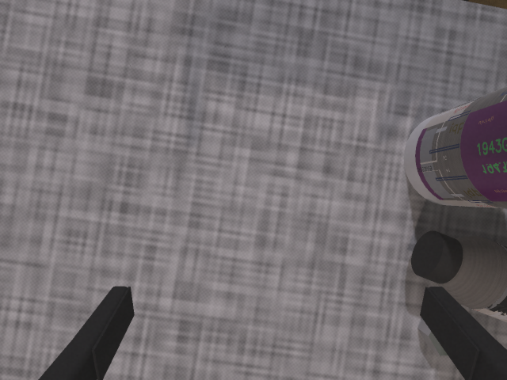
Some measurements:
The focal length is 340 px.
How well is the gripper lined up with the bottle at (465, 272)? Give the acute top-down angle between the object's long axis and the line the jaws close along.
Approximately 21 deg
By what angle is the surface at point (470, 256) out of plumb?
Approximately 53 deg
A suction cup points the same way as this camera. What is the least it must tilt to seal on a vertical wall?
Approximately 87 deg
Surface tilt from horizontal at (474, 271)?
Approximately 27 deg
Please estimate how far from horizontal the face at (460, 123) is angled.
Approximately 90 deg
